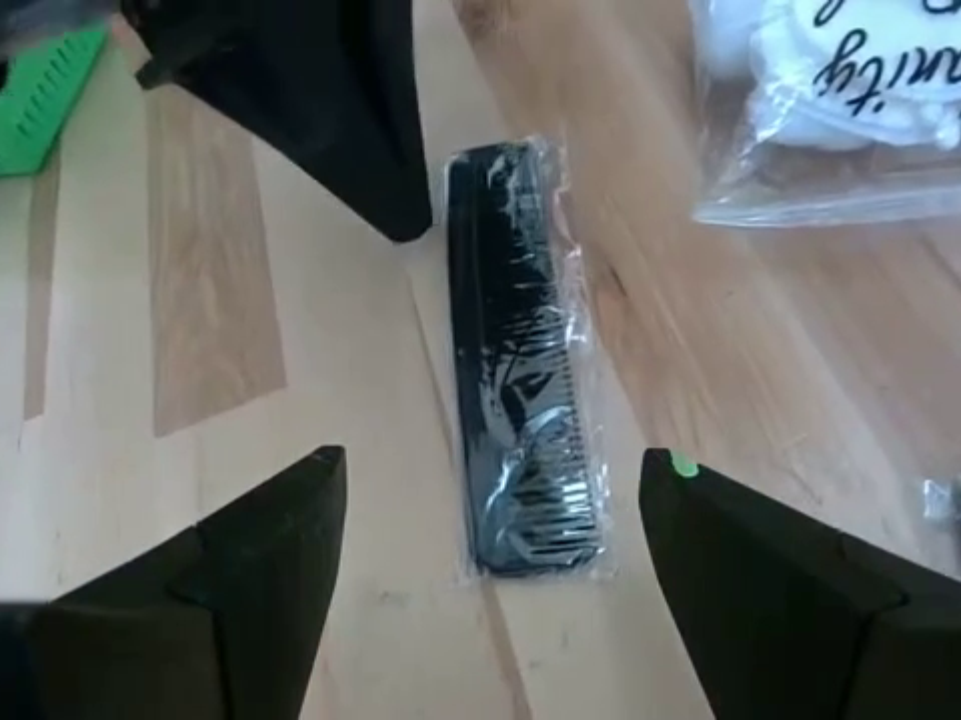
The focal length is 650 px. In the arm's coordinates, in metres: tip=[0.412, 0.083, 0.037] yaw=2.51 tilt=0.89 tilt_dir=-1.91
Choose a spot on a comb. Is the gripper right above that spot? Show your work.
Comb: at (523, 441)
Where the gripper would land: (548, 535)
Error right in the picture ≈ -0.004 m
Error up in the picture ≈ 0.023 m
Picture right, in the arm's axes = (cos(yaw), sin(yaw)) = (cos(2.51), sin(2.51)) = (-0.807, 0.590)
Picture up, in the arm's axes = (-sin(yaw), cos(yaw)) = (-0.590, -0.807)
Move = error right × picture right + error up × picture up = -0.004 × (-0.807, 0.590) + 0.023 × (-0.590, -0.807) = (-0.010, -0.021) m
Target = tip + move = (0.412, 0.083) + (-0.010, -0.021) = (0.402, 0.062) m
Length of the move = √((-0.010)² + (-0.021)²) = 0.023 m
Lined up (within 0.02 m)? 0.023 ≥ 0.02, so no
